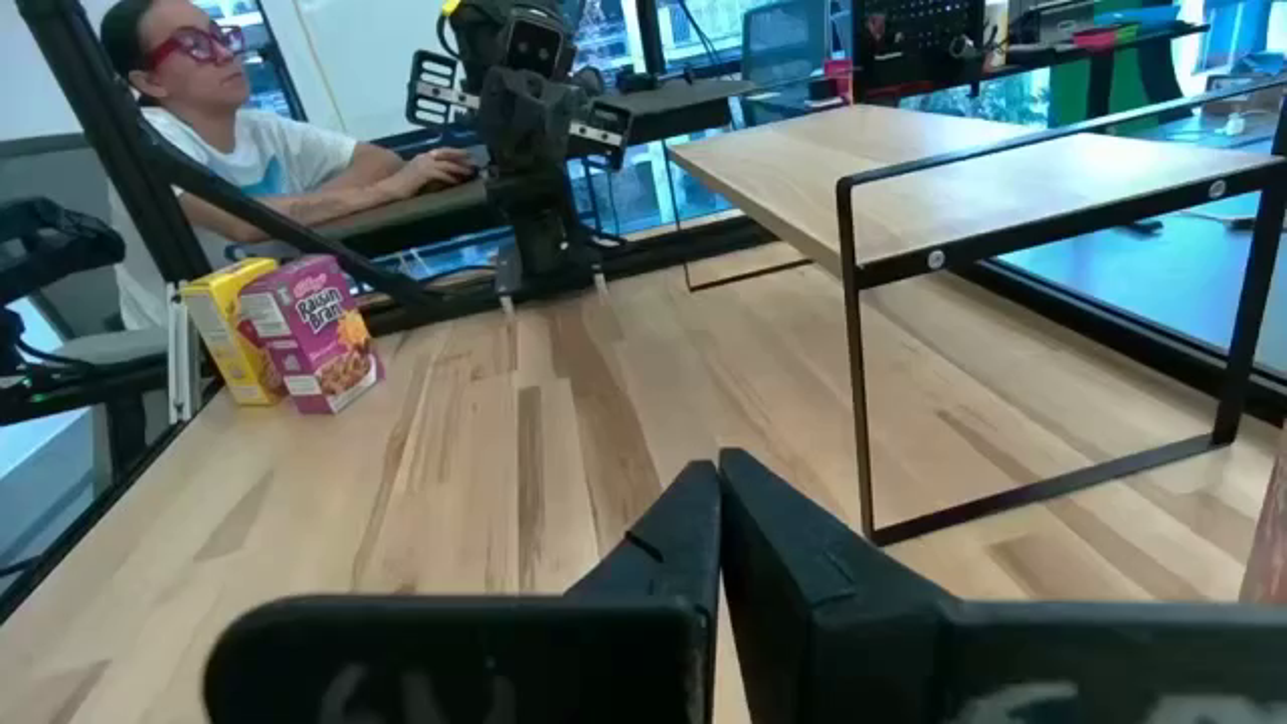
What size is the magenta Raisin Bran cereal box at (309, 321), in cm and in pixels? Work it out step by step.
Physical size ≈ 12.8 cm
Endpoints: (280, 269), (353, 398)
Size in pixels = √((353 - 280)² + (398 - 269)²) = 148 px
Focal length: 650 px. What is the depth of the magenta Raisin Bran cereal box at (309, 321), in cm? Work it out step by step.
Depth = focal length × physical size / size in pixels = 650 × 12.8 / 148 = 56.2 cm
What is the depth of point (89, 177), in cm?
132.8
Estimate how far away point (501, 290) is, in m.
0.73
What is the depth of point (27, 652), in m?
0.37
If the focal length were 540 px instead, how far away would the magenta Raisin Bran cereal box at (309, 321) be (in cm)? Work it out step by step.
Depth = focal length × physical size / size in pixels = 540 × 12.8 / 148 = 46.7 cm
